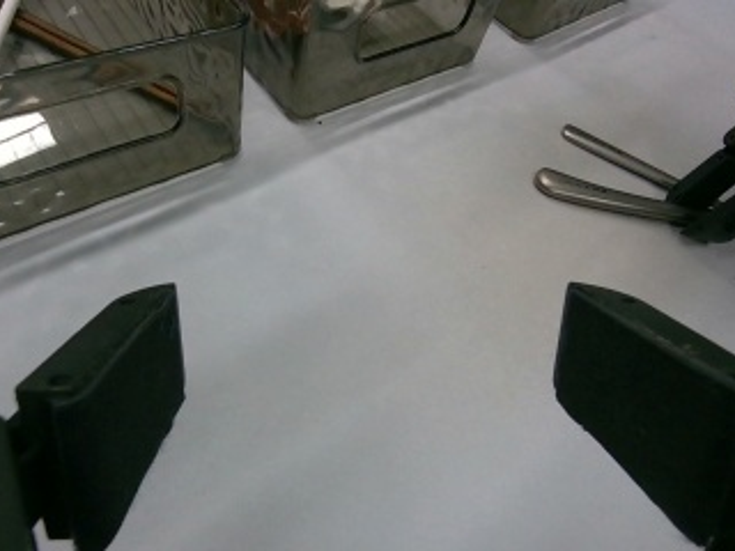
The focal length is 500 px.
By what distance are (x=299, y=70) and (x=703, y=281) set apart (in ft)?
0.806

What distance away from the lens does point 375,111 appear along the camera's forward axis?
0.988 ft

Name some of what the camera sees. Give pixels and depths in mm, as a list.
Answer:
- cutlery handles (602, 193): 298 mm

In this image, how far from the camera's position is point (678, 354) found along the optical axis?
2.90 inches

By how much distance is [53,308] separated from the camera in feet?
0.645

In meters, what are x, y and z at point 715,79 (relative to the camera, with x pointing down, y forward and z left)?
(-0.152, 0.403, -0.268)

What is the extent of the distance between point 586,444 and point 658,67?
318mm

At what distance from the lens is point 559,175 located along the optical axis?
298 millimetres

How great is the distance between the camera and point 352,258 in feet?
0.796

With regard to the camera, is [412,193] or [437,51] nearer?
[412,193]

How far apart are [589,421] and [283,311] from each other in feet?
0.489

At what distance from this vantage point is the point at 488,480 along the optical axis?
201 millimetres

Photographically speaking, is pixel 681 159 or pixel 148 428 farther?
pixel 681 159

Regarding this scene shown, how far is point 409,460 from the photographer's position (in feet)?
0.650

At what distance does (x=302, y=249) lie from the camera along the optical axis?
0.239 meters

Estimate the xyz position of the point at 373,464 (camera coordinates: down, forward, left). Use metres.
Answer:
(0.074, 0.194, -0.002)

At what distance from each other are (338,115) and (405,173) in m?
0.054

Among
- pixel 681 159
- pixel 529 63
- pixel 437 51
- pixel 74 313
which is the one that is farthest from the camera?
pixel 529 63
